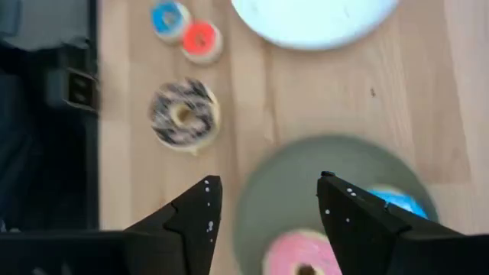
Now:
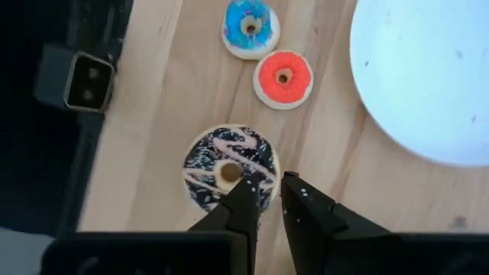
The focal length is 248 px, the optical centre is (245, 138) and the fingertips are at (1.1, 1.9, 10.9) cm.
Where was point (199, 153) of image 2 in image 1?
[158, 106]
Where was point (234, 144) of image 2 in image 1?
[178, 92]
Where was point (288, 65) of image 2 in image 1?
[199, 31]
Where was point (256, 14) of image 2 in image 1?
[170, 10]
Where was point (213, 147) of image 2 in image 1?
[165, 99]
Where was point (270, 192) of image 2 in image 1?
[211, 113]
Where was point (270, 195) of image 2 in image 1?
[213, 117]
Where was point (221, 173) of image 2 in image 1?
[177, 117]
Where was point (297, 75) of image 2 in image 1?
[207, 34]
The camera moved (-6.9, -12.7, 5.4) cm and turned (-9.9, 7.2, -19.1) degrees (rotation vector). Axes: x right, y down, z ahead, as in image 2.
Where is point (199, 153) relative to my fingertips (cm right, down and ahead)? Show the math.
Same point in image 1: (158, 106)
Lens distortion: small
Corrected for the turn = (158, 106) rotated by (9.9, -7.2, 19.1) degrees = (141, 23)
Disparity in y = 23 - 153 = -130 px
Pixels from centre = 23 - 138 = -115 px
Depth = (focal length * move down - pixels from centre * move ahead) / disparity = (248 * (-12.7) - (-115) * 5.4) / (-130) = (-3149.6 - (-621)) / (-130) = -2528.6 / (-130) = 19.5 cm
Right of the camera = (x - centre x) * depth / focal length = (199 - 245) * 19.5 / 248 = -3.6 cm
Down from the camera = (y - centre y) * depth / focal length = (153 - 138) * 19.5 / 248 = 1.2 cm
From the fingertips = (right, down, depth) - fingertips = (-3.6, 1.2, 19.5) - (1.1, 1.9, 10.9) = (-4.7, -0.7, 8.6) cm
If I closed now, would that point be between the fingertips? no
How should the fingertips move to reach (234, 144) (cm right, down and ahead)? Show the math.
Same point in image 1: (178, 92)
Lens distortion: small
Corrected for the turn = (178, 92) rotated by (9.9, -7.2, 19.1) degrees = (167, 16)
Disparity in y = 16 - 144 = -128 px
Pixels from centre = 16 - 138 = -122 px
Depth = (focal length * move down - pixels from centre * move ahead) / disparity = (248 * (-12.7) - (-122) * 5.4) / (-128) = (-3149.6 - (-658.8)) / (-128) = -2490.8 / (-128) = 19.5 cm
Right of the camera = (x - centre x) * depth / focal length = (234 - 245) * 19.5 / 248 = -0.9 cm
Down from the camera = (y - centre y) * depth / focal length = (144 - 138) * 19.5 / 248 = 0.5 cm
From the fingertips = (right, down, depth) - fingertips = (-0.9, 0.5, 19.5) - (1.1, 1.9, 10.9) = (-2.0, -1.4, 8.6) cm
If I closed now, would that point be between the fingertips? no
